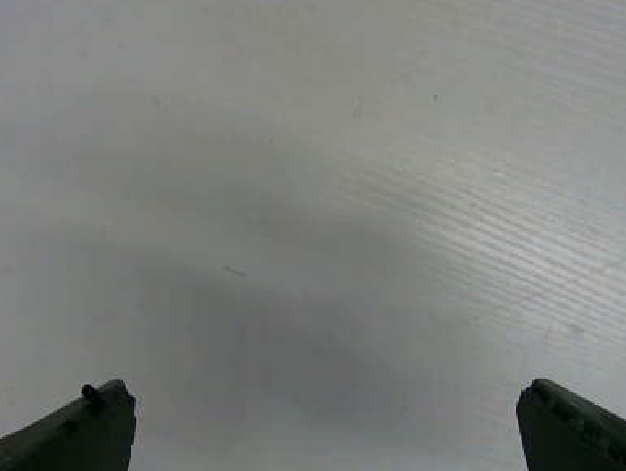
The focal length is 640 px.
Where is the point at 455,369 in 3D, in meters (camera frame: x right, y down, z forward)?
(0.061, 0.058, 0.271)

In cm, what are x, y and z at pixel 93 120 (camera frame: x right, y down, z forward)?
(-9.6, -5.0, 28.7)

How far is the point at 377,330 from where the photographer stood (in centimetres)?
27.4

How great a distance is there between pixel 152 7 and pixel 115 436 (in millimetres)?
207

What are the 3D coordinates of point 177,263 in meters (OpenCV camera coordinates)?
(-0.060, 0.012, 0.284)

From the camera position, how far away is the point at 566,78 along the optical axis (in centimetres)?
26.6

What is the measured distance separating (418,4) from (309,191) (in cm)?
8.9

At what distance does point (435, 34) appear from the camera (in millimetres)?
271

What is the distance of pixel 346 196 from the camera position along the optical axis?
0.904 ft

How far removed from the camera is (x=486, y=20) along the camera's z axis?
0.269 meters

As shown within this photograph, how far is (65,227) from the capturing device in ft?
0.948

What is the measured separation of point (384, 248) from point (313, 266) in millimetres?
32

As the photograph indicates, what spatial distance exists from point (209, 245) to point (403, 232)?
84 millimetres

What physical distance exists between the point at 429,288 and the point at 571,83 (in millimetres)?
103

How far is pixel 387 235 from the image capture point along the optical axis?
274 mm

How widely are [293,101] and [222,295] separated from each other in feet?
0.292

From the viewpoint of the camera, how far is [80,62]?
0.942 ft

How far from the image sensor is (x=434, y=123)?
10.69 inches
